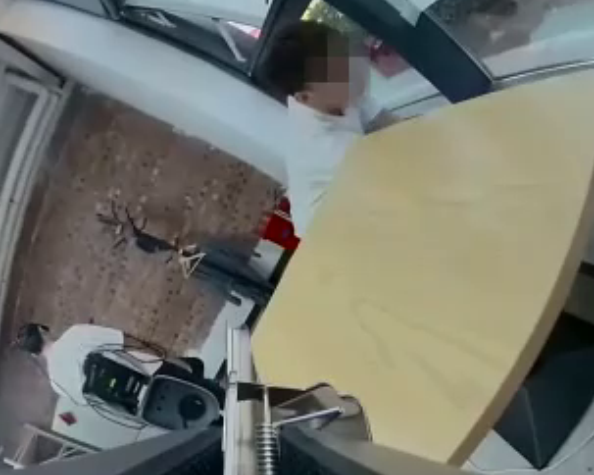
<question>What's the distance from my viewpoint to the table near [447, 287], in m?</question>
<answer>Around 0.32 m.</answer>
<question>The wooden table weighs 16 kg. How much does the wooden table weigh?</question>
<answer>The wooden table weighs 16 kg.</answer>
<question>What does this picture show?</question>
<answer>A tilted view of a room with a light wooden table, a person in a white top beside it, and another person in white at the lower left.</answer>
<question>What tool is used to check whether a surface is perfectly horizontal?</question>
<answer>A spirit level</answer>
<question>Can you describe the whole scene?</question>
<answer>The camera looks at a room from a steep tilt, with a pale wood tabletop filling much of the right side. A dark-haired person in a white top is next to the table near some windows, and another person in white is at the lower left near some black equipment. The floor is brown and speckled, and a metal spring shows at the bottom edge.</answer>
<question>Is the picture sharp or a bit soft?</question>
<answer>A bit soft</answer>
